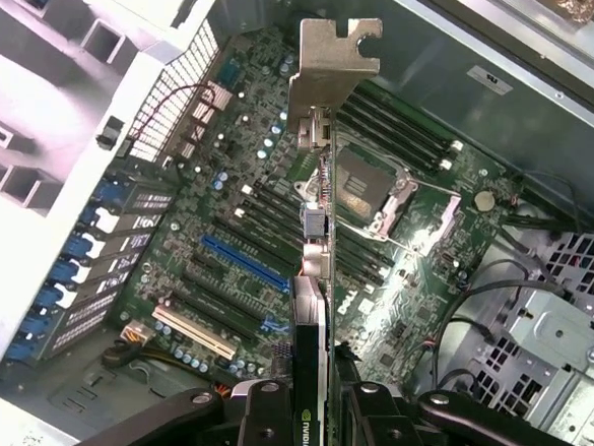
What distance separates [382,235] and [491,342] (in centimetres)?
16.5

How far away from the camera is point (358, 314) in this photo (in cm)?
38.8

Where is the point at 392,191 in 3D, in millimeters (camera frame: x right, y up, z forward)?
(91, 30, 382)

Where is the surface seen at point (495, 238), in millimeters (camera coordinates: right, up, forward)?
(198, -15, 398)

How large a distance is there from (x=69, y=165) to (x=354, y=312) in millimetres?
316

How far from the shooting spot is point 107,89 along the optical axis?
39.2cm

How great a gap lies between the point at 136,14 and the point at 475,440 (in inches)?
17.60

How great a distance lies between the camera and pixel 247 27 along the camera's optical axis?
0.322 m

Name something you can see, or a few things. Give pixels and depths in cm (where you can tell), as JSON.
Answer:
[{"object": "gpu", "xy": [315, 241]}, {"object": "motherboard", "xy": [234, 209], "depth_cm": 38.2}, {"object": "processor socket", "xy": [371, 188], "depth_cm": 38.3}]

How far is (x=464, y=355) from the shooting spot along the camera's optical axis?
405 millimetres

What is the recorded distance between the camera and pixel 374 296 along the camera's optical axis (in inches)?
15.26

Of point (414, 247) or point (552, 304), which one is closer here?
point (552, 304)

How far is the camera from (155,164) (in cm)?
34.3

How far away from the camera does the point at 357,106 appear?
14.96 inches

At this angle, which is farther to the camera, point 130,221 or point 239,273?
point 239,273

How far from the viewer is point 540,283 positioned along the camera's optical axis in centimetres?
32.2

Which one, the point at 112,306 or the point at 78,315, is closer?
the point at 78,315

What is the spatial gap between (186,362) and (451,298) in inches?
10.42
